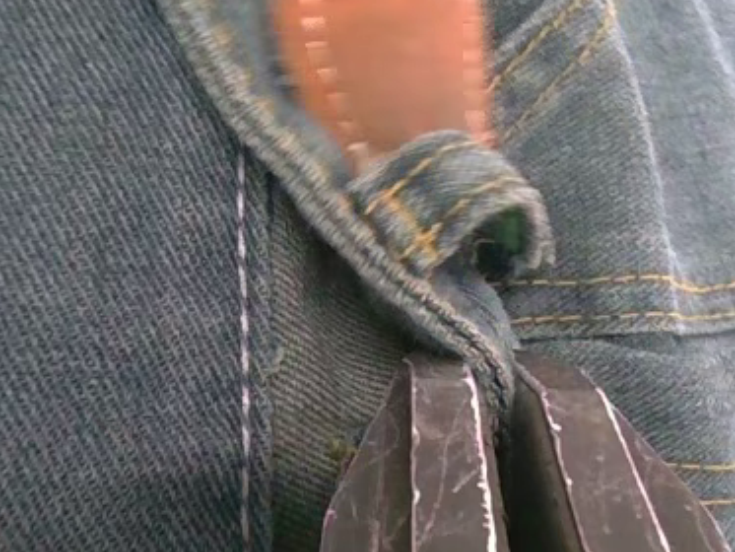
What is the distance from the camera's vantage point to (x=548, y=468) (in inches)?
2.53

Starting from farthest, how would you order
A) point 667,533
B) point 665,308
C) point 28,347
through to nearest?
point 665,308 > point 28,347 > point 667,533

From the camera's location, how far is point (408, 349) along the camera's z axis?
0.287 feet

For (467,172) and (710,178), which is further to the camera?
(710,178)

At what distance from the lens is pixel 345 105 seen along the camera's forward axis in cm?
9.1

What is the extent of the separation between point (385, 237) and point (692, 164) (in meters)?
0.06

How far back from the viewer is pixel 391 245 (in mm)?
86

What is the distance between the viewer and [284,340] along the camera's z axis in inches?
3.36

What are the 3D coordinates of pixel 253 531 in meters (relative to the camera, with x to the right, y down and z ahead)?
(-0.011, 0.026, 0.079)

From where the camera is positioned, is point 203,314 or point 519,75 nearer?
point 203,314

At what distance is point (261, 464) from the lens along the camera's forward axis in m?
0.08

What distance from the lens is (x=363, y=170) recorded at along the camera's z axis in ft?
0.29

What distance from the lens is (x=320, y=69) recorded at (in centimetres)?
9.2

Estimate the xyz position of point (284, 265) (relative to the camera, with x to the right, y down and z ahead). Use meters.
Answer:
(-0.009, -0.001, 0.087)

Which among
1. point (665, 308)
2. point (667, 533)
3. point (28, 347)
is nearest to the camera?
point (667, 533)

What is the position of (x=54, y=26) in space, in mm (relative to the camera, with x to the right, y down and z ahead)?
(-34, -28, 88)

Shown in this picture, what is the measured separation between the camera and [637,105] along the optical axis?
0.357 feet

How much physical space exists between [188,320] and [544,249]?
45 mm

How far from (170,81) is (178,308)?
0.086ft

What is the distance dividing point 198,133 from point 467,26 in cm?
3.6

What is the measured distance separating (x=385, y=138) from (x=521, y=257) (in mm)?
22

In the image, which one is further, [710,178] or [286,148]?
[710,178]

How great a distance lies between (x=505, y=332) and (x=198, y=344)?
0.03 meters
